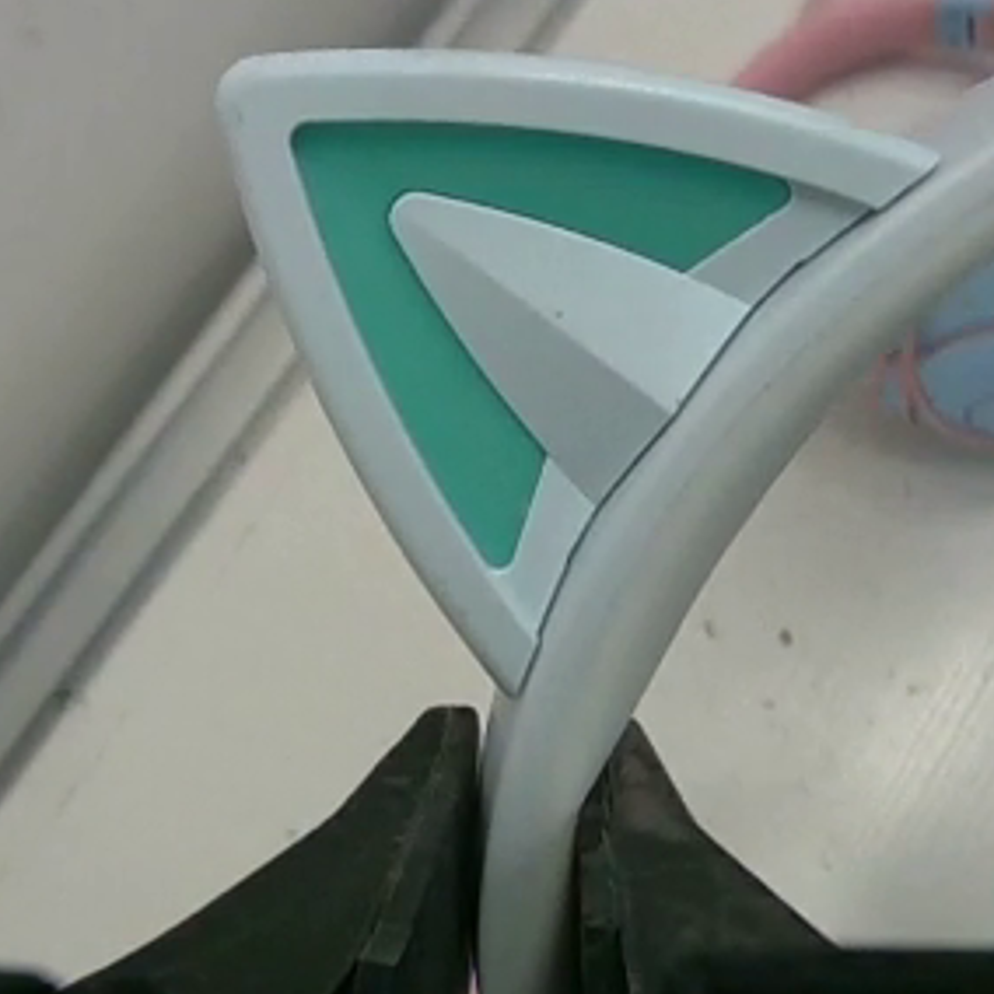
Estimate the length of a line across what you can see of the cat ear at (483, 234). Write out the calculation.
Physical size ≈ 4.3 cm
Opposite edges: (265, 61), (687, 396)
Apparent size = sqrt((687 - 265)^2 + (396 - 61)^2) = 539 px
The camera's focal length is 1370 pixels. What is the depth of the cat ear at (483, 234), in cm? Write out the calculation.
Distance from the camera = focal length * physical size / apparent size = 1370 * 4.3 / 539 = 10.9 cm
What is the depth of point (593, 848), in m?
0.105
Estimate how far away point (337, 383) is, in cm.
11.3
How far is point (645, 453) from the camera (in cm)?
11.2
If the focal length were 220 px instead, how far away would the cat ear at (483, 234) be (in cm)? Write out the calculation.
Distance from the camera = focal length * physical size / apparent size = 220 * 4.3 / 539 = 1.8 cm
